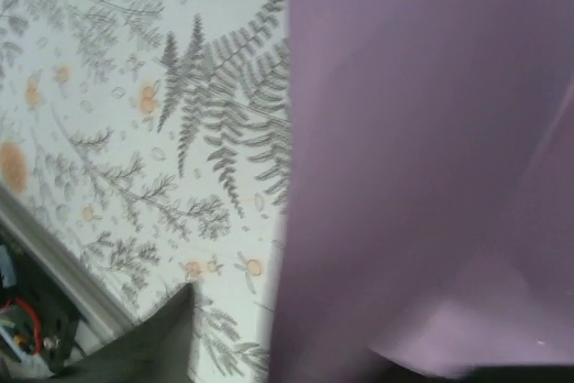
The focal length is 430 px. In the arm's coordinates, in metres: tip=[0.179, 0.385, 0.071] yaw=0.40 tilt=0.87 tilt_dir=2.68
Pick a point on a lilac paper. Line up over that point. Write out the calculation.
Lilac paper: pixel (439, 248)
Where the gripper would land: (318, 259)
Gap right in the picture: about 0.049 m
Gap up in the picture: about 0.014 m
Picture right, in the arm's axes = (cos(yaw), sin(yaw)) = (cos(0.40), sin(0.40)) = (0.921, 0.389)
Picture up, in the arm's axes = (-sin(yaw), cos(yaw)) = (-0.389, 0.921)
Move = gap right * picture right + gap up * picture up = 0.049 * (0.921, 0.389) + 0.014 * (-0.389, 0.921) = (0.040, 0.032) m
New position = tip + move = (0.179, 0.385) + (0.040, 0.032) = (0.219, 0.417) m
Length of the move = sqrt(0.040^2 + 0.032^2) = 0.051 m
Lined up to begin with (within 0.02 m)? 0.051 >= 0.02, so no
